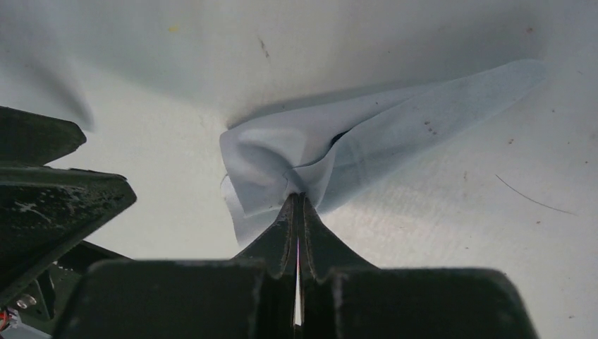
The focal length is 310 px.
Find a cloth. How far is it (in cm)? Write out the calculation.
Pixel: (320, 151)
Endpoints: (222, 192), (543, 66)
Apparent size = √((543 - 222)² + (192 - 66)²) = 345 px
Real size ≈ 15.2 cm
Depth = focal length · real size / apparent size = 310 · 15.2 / 345 = 13.7 cm
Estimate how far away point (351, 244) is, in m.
0.165
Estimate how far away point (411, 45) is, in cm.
11.4
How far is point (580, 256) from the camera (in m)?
0.136
